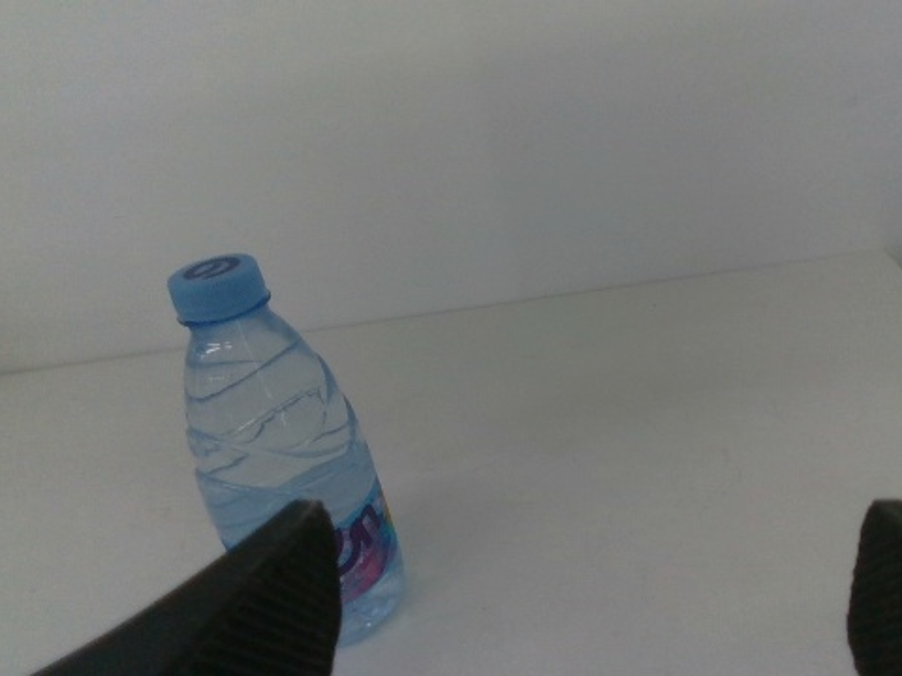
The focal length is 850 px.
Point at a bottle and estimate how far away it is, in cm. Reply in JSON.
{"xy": [280, 451], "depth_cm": 31.5}
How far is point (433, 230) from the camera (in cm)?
61.6
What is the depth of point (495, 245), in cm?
62.0
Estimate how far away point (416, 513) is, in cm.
42.8
